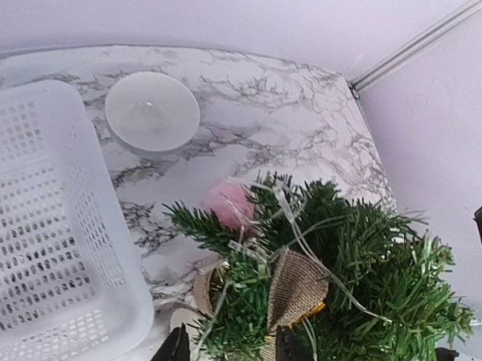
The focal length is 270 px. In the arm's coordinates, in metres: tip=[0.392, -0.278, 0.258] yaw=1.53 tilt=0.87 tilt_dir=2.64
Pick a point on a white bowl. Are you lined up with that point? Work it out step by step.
White bowl: at (152, 112)
Where the gripper would land, going straight down: (156, 309)
Error right in the image ≈ -0.008 m
Error up in the image ≈ 0.242 m
Image right, in the arm's axes = (cos(yaw), sin(yaw)) = (cos(1.53), sin(1.53)) = (0.041, 0.999)
Image up, in the arm's axes = (-sin(yaw), cos(yaw)) = (-0.999, 0.041)
Move = error right · image right + error up · image up = -0.008 · (0.041, 0.999) + 0.242 · (-0.999, 0.041) = (-0.242, 0.002) m
Target = tip + move = (0.392, -0.278) + (-0.242, 0.002) = (0.150, -0.276) m
Distance to move = √((-0.242)² + 0.002²) = 0.242 m
Lined up (within 0.02 m)? 0.242 ≥ 0.02, so no
